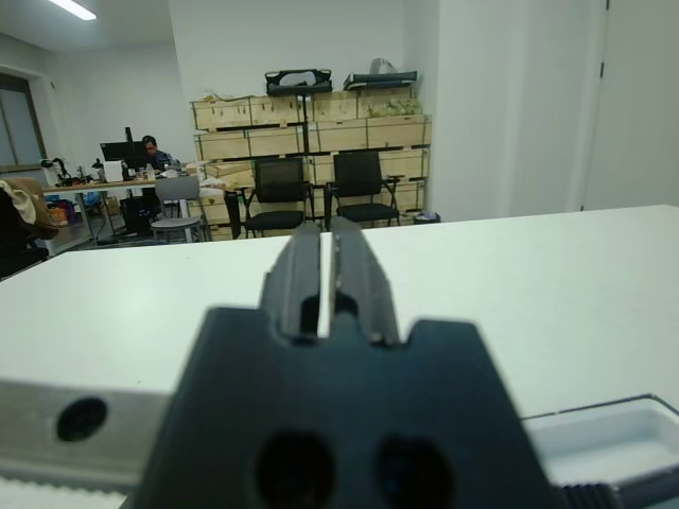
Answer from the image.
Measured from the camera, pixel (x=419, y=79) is 2.5m away.
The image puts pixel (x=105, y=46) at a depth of 3.8m.
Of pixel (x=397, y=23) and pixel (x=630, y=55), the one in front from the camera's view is pixel (x=630, y=55).
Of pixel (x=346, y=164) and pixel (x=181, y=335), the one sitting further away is pixel (x=346, y=164).
